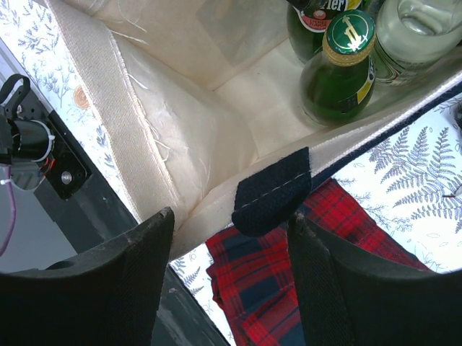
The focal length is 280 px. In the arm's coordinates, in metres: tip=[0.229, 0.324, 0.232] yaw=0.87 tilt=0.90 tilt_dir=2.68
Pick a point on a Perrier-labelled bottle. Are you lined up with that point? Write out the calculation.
Perrier-labelled bottle: pixel (337, 81)
Where the gripper would land if it went straight down: (228, 212)
Offset right in the picture ≈ 0.059 m
Offset up in the picture ≈ 0.087 m
Picture right, in the arm's axes = (cos(yaw), sin(yaw)) = (cos(0.87), sin(0.87)) = (0.645, 0.764)
Picture up, in the arm's axes = (-sin(yaw), cos(yaw)) = (-0.764, 0.645)
Move = offset right * picture right + offset up * picture up = 0.059 * (0.645, 0.764) + 0.087 * (-0.764, 0.645) = (-0.028, 0.101) m
Target = tip + move = (0.229, 0.324) + (-0.028, 0.101) = (0.201, 0.425) m
Length of the move = sqrt((-0.028)^2 + 0.101^2) = 0.105 m
Lined up (within 0.02 m)? 0.105 >= 0.02, so no
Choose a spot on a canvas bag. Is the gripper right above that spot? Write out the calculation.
Canvas bag: pixel (206, 68)
Where the gripper would land if it went straight down: (228, 212)
Offset right in the picture ≈ -0.070 m
Offset up in the picture ≈ 0.134 m
Picture right, in the arm's axes = (cos(yaw), sin(yaw)) = (cos(0.87), sin(0.87)) = (0.645, 0.764)
Picture up, in the arm's axes = (-sin(yaw), cos(yaw)) = (-0.764, 0.645)
Move = offset right * picture right + offset up * picture up = -0.070 * (0.645, 0.764) + 0.134 * (-0.764, 0.645) = (-0.148, 0.033) m
Target = tip + move = (0.229, 0.324) + (-0.148, 0.033) = (0.081, 0.357) m
Length of the move = sqrt((-0.148)^2 + 0.033^2) = 0.152 m
Lined up (within 0.02 m)? 0.152 >= 0.02, so no
